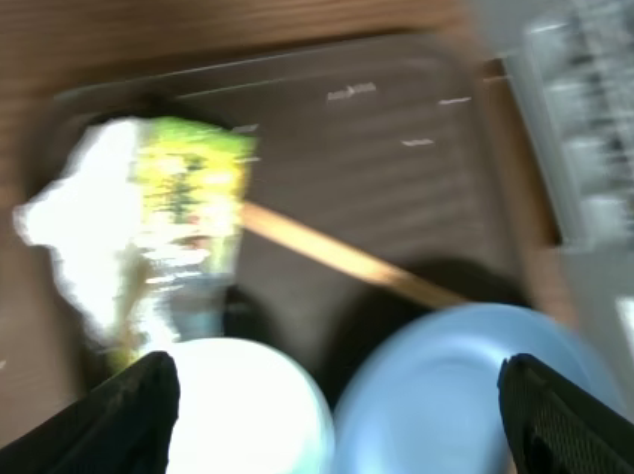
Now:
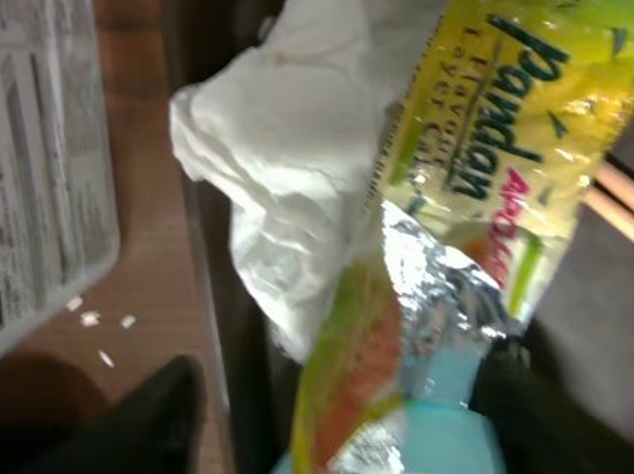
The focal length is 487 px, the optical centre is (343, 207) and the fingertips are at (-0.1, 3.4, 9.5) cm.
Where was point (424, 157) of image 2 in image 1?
[156, 210]
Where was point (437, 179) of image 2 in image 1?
[164, 219]
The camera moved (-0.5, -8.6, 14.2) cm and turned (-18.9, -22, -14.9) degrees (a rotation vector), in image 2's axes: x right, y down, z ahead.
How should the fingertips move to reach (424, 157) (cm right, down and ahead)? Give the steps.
In image 1: (156, 210)
Lens distortion: small
Without the rotation = (156, 210) rotated by (18.9, 22, 14.9) degrees = (372, 24)
Shift in y = 24 - 157 = -133 px
Pixels from centre = 24 - 207 = -183 px
Depth = (focal length * move down - pixels from centre * move ahead) / shift = (487 * (-8.6) - (-183) * 14.2) / (-133) = (-4188.2 - (-2598.6)) / (-133) = -1589.6 / (-133) = 12.0 cm
Right of the camera = (x - centre x) * depth / focal length = (424 - 343) * 12.0 / 487 = 2.0 cm
Down from the camera = (y - centre y) * depth / focal length = (157 - 207) * 12.0 / 487 = -1.2 cm
Offset = (right, down, depth) - fingertips = (2.0, -1.2, 12.0) - (-0.1, 3.4, 9.5) = (2.1, -4.6, 2.5) cm
Between the fingers? no
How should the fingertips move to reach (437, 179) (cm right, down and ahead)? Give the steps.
In image 1: (164, 219)
Lens distortion: small
Without the rotation = (164, 219) rotated by (18.9, 22, 14.9) degrees = (378, 35)
Shift in y = 35 - 179 = -144 px
Pixels from centre = 35 - 207 = -172 px
Depth = (focal length * move down - pixels from centre * move ahead) / shift = (487 * (-8.6) - (-172) * 14.2) / (-144) = (-4188.2 - (-2442.4)) / (-144) = -1745.8 / (-144) = 12.1 cm
Right of the camera = (x - centre x) * depth / focal length = (437 - 343) * 12.1 / 487 = 2.3 cm
Down from the camera = (y - centre y) * depth / focal length = (179 - 207) * 12.1 / 487 = -0.7 cm
Offset = (right, down, depth) - fingertips = (2.3, -0.7, 12.1) - (-0.1, 3.4, 9.5) = (2.4, -4.1, 2.6) cm
Between the fingers? no
